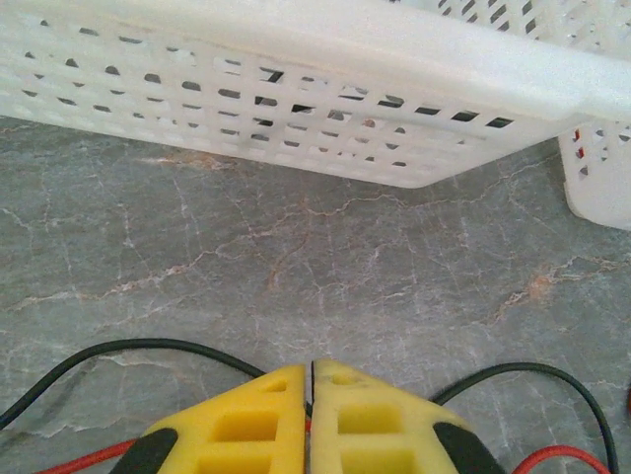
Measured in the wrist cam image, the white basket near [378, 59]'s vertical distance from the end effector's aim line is 7 centimetres up.
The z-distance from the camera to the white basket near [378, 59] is 6 centimetres.
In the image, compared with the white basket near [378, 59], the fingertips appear lower.
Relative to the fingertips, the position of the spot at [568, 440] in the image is lower.
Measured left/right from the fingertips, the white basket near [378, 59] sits 1 centimetre to the right.
